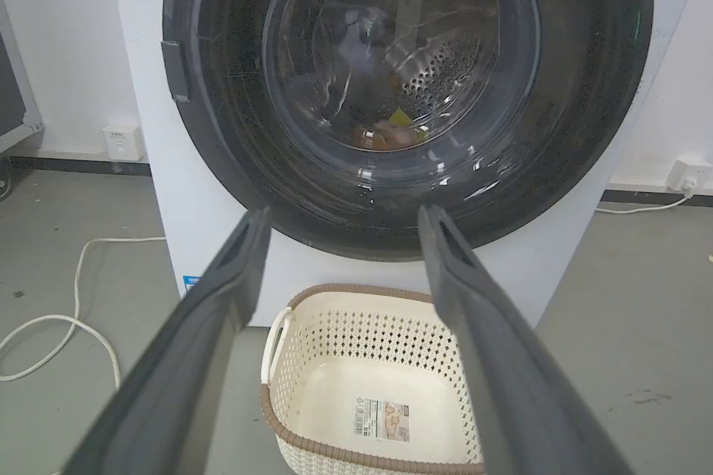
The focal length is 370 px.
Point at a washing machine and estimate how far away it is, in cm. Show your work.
Position in the image: (383, 71)
Opposite edges: (142, 127), (632, 127)
Apparent size = 632 - 142 = 490 px
Physical size ≈ 60.4 cm
Distance from the camera = focal length * physical size / apparent size = 370 * 60.4 / 490 = 45.6 cm
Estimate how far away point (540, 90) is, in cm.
41.4
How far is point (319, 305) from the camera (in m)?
0.579
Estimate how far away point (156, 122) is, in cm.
45.4
